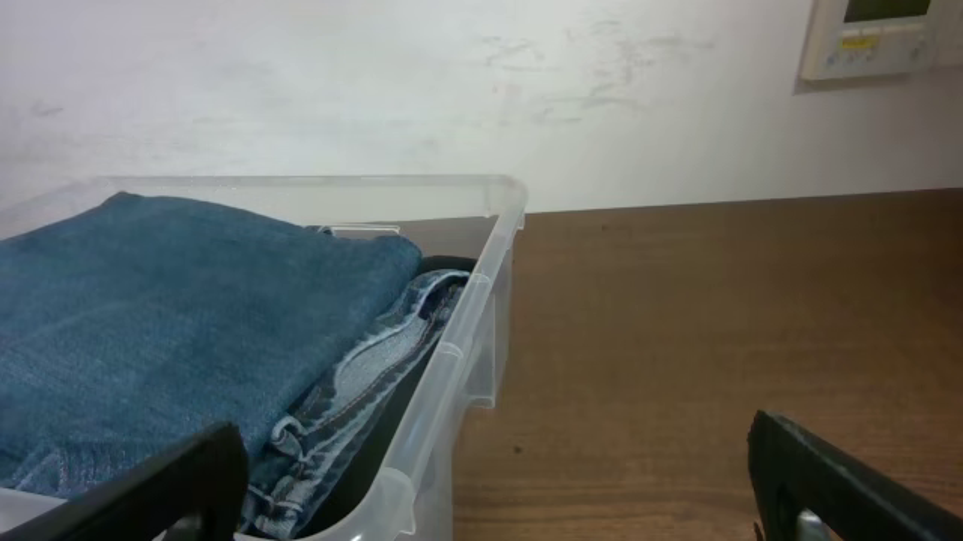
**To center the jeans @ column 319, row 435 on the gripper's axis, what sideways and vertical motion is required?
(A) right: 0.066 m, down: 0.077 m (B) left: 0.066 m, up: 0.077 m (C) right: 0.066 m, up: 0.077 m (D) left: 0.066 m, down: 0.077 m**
(D) left: 0.066 m, down: 0.077 m

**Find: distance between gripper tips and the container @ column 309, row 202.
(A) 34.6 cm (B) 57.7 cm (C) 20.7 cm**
(A) 34.6 cm

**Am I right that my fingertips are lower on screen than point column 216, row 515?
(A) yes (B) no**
(B) no

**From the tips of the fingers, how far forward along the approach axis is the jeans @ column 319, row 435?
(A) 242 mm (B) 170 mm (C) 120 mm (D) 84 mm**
(D) 84 mm

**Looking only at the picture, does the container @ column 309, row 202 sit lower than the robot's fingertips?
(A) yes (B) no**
(B) no

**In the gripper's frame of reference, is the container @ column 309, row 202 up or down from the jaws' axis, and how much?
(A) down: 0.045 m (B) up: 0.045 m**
(A) down: 0.045 m

